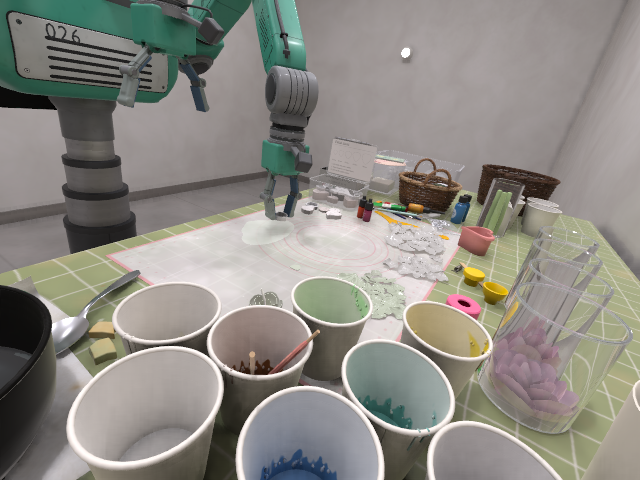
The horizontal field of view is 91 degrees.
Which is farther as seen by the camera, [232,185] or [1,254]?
[232,185]

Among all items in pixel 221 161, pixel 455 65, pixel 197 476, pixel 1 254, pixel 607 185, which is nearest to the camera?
pixel 197 476

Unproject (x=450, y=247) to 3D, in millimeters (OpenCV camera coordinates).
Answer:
(292, 17, 699)

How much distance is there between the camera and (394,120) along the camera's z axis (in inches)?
129.86

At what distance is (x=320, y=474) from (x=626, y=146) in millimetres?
1575

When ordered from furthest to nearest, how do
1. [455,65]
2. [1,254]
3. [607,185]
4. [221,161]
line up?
1. [221,161]
2. [455,65]
3. [1,254]
4. [607,185]

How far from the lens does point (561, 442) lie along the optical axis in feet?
0.957

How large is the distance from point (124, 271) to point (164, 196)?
107.16 inches

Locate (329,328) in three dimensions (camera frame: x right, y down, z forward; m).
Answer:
(0.008, 0.079, 0.277)

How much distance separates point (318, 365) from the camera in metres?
0.303

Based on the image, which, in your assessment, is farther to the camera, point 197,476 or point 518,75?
point 518,75

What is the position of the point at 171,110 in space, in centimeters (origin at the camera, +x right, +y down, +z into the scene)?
(-127.7, -111.4, 268.3)

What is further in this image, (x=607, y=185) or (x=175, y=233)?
(x=607, y=185)

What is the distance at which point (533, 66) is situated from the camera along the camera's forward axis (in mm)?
2605

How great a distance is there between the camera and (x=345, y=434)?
0.685ft

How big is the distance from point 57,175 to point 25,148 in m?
0.232

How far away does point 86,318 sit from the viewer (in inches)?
13.59

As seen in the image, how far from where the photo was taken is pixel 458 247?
2.318 ft

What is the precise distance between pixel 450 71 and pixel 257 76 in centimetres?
196.1

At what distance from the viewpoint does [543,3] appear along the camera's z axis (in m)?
2.468

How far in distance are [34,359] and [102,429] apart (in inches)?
2.43

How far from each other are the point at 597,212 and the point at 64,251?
2626 mm

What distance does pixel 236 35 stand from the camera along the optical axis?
298.7cm
